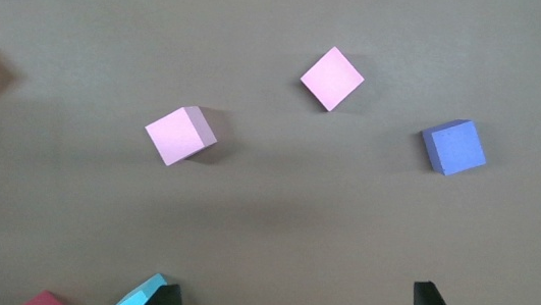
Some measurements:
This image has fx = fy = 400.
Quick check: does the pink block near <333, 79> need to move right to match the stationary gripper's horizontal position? no
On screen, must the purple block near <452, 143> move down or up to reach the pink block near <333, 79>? up
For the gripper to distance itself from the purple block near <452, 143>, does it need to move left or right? left
